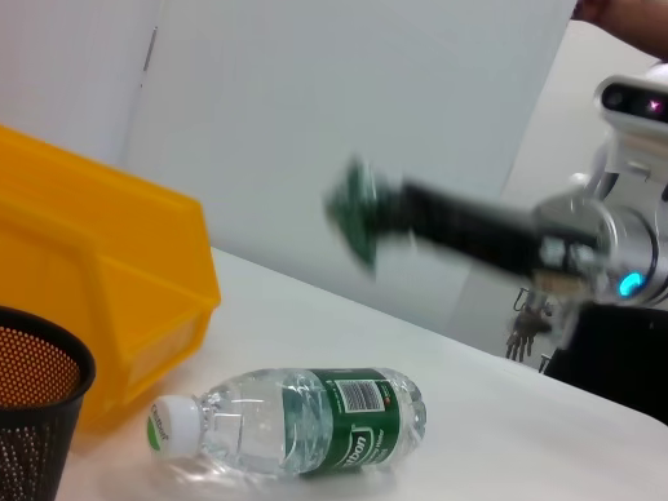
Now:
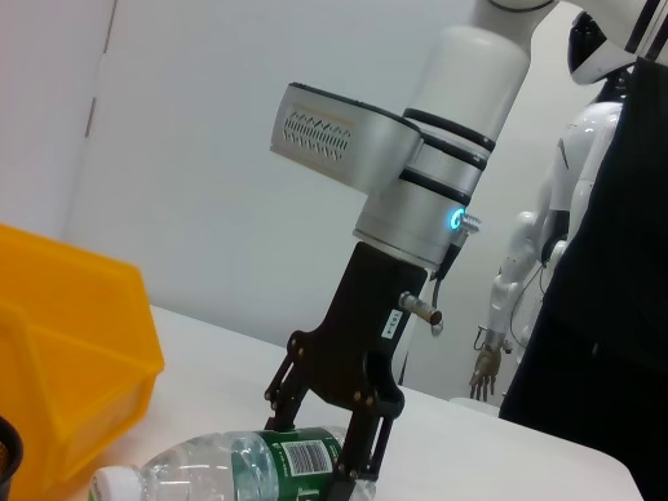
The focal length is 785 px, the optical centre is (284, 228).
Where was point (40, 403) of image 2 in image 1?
[105, 327]
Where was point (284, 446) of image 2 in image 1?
[338, 383]
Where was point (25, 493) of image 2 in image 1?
[85, 414]
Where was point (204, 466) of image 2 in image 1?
[258, 401]
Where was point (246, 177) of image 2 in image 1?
[303, 119]
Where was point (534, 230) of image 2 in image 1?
[586, 192]
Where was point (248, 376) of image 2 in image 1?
[298, 318]
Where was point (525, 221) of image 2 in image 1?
[577, 182]
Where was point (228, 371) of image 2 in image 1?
[278, 312]
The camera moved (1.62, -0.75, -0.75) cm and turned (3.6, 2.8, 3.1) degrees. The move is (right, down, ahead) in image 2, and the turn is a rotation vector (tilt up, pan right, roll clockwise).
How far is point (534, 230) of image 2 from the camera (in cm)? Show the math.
Match in image 1: (586, 192)
Lens distortion: small
With the camera's turn undone = (586, 192) rotated by (-3.6, -2.8, -3.1) degrees = (541, 227)
Parallax in x = 541 − 534 = 7 px, too small to triangulate
Depth by eye ≈ 225.3 cm
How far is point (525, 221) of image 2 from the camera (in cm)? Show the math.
Match in image 1: (577, 182)
Lens distortion: small
With the camera's turn undone = (577, 182) rotated by (-3.6, -2.8, -3.1) degrees = (532, 217)
Parallax in x = 532 − 525 = 7 px, too small to triangulate
Depth by eye ≈ 228.9 cm
